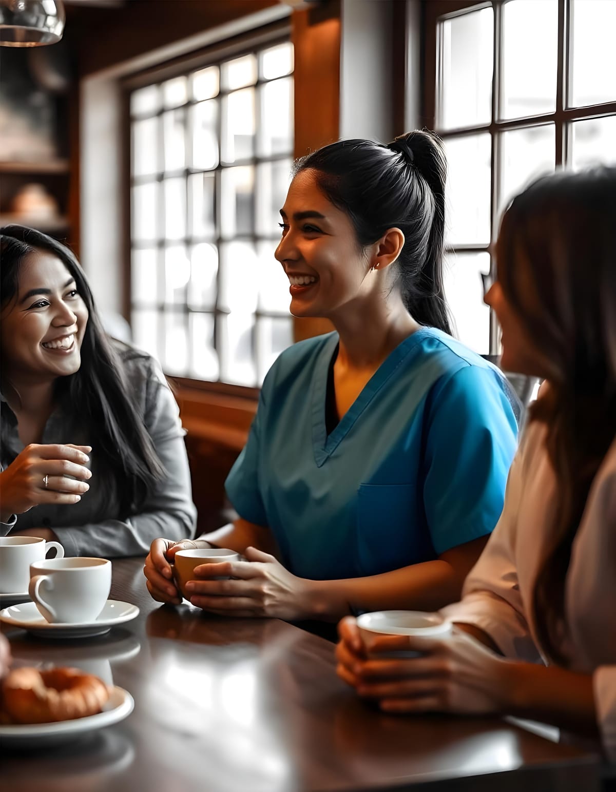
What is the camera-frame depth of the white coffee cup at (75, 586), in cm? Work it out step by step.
Opposite edges: (28, 590), (110, 590)
True size across the view ≈ 9.5 cm
Size in pixels = 110 − 28 = 82 px
Focal length ≈ 1030 px
Distance from the camera = focal length × true size / size in pixels = 1030 × 9.5 / 82 = 119.3 cm
